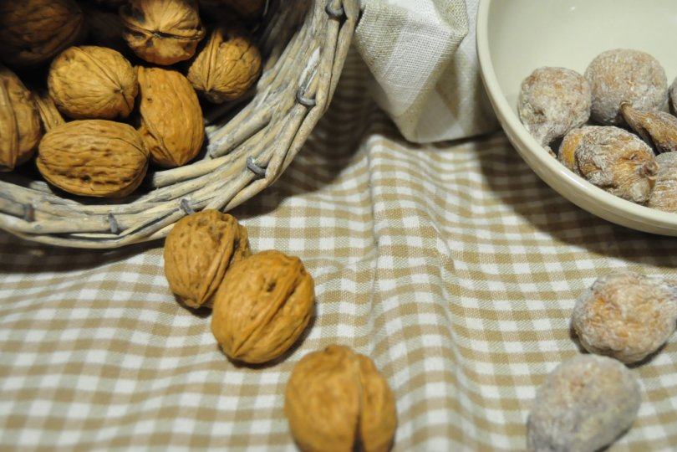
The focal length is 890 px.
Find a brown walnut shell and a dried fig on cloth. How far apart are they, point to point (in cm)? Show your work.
Brown walnut shell: pixel (94, 158), depth ≈ 32.7 cm
Dried fig on cloth: pixel (633, 313), depth ≈ 31.1 cm
Gap in the image plane ≈ 20.2 cm
Depth gap = 32.7 − 31.1 = 1.6 cm
Distance = √(gap in the image plane² + depth gap²) = √(20.2² + 1.6²) = 20.3 cm
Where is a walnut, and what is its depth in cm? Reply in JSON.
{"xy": [262, 306], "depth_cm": 30.9}
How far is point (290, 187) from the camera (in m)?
0.384
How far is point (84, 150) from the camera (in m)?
0.327
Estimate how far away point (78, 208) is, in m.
0.335
